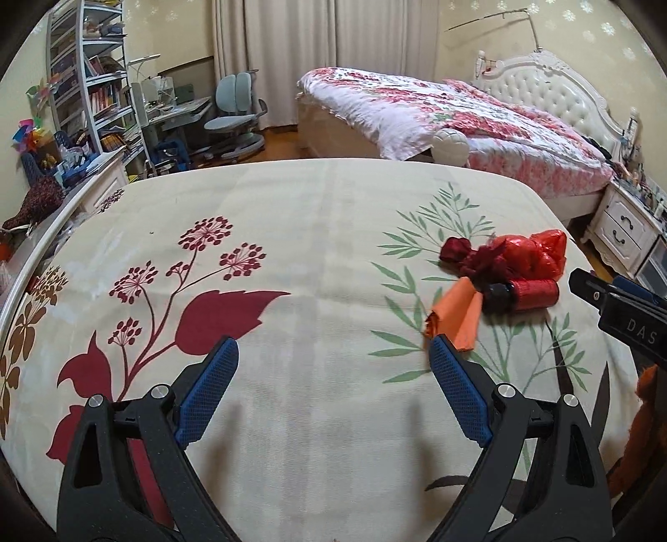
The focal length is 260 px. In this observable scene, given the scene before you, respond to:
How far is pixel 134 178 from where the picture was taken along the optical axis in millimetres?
1230

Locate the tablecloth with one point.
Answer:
(313, 249)

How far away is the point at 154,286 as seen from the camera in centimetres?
18.1

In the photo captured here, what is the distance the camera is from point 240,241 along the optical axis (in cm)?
22.1

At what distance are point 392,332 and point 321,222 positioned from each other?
0.410 feet

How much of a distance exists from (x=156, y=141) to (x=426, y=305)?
2.145 m

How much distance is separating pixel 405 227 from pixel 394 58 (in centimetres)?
311.2

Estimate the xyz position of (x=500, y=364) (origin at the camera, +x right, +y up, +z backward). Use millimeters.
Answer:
(107, -61, -132)

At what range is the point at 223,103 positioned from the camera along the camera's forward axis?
1864 mm

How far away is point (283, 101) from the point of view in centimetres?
227.2

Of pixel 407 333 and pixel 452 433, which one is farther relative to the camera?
pixel 407 333

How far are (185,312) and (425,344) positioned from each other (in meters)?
0.166

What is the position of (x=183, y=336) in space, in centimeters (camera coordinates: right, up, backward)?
(-10.3, -4.6, -15.1)

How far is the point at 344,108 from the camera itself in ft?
2.856

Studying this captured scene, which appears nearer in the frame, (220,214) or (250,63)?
(220,214)

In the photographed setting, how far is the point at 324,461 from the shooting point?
101 mm

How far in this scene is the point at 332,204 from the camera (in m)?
0.257

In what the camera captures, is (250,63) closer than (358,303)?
No
